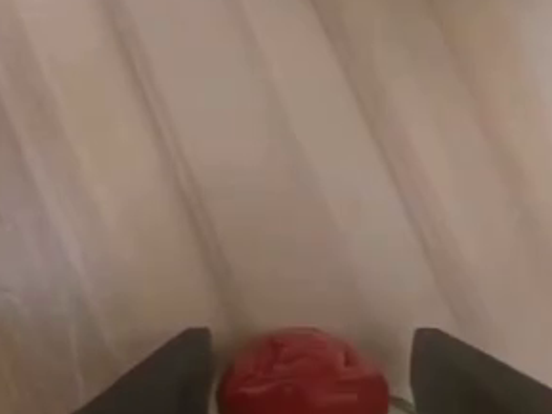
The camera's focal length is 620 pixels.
The depth of point x=436, y=121 is 110 mm.
The image puts point x=121, y=0 at a depth of 104 mm.
Measured from the camera, point x=67, y=271 is 102 mm away.
As the crow flies, point x=497, y=8 to point x=289, y=12 is 37 mm.
A string stretched from point x=375, y=409 to point x=67, y=271 would measure 54 mm.
Measured from the camera, point x=289, y=12 is 108 mm away.
Point x=497, y=8 appears at a camera distance of 112 mm.
